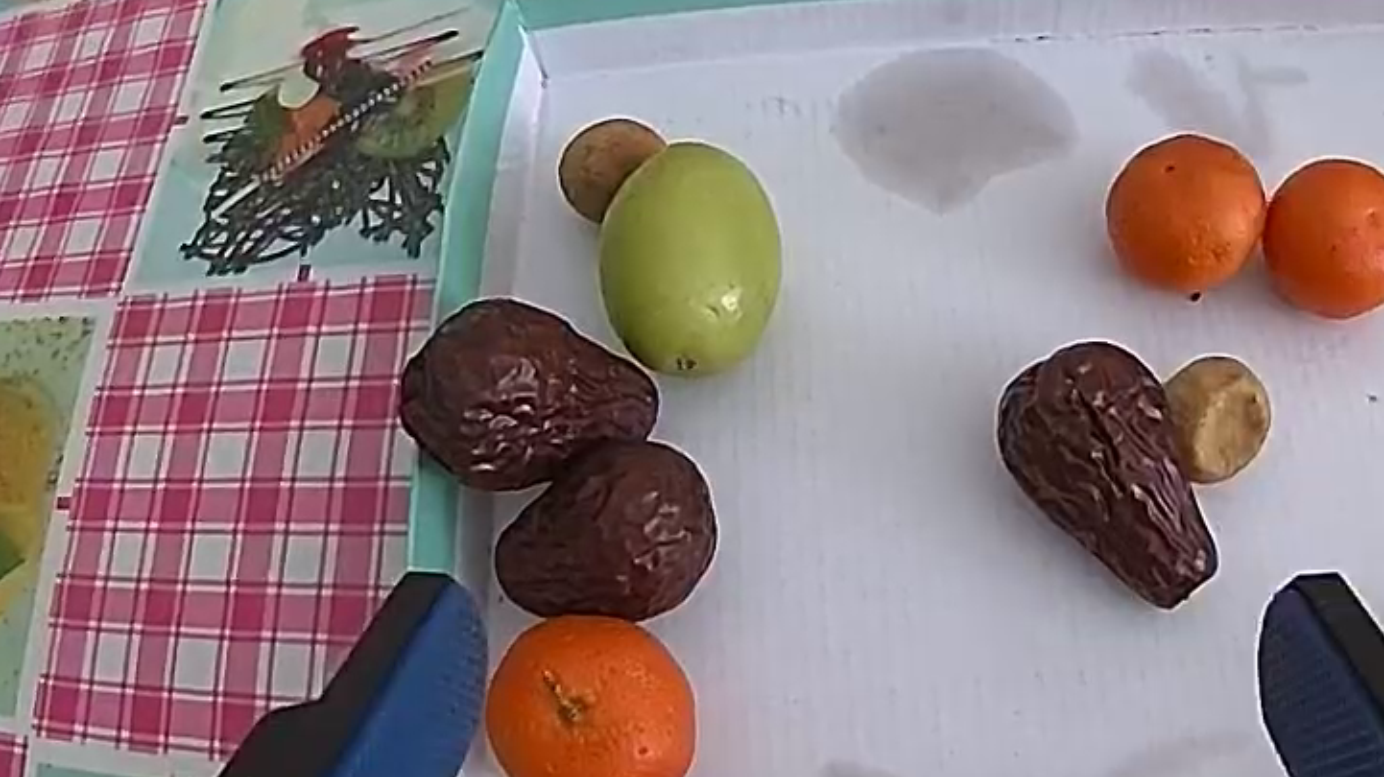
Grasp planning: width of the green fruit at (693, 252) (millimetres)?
About 37 mm.

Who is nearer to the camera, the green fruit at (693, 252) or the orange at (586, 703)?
The orange.

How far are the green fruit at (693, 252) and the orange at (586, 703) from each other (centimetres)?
About 9.1 cm.

